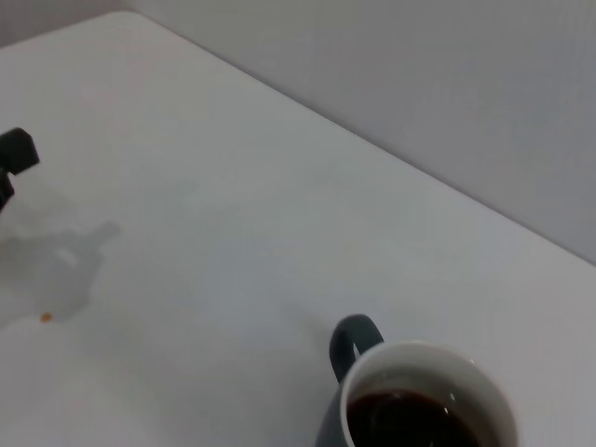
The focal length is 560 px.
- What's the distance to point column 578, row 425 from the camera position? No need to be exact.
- 34 centimeters.
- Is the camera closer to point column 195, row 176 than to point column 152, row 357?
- no
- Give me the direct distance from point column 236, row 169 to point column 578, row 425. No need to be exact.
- It's about 31 centimeters.
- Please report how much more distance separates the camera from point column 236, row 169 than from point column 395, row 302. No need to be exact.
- Just about 9 centimeters.
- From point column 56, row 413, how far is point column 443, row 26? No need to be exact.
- It's about 35 centimeters.
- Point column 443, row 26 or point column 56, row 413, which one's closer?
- Point column 56, row 413 is closest.
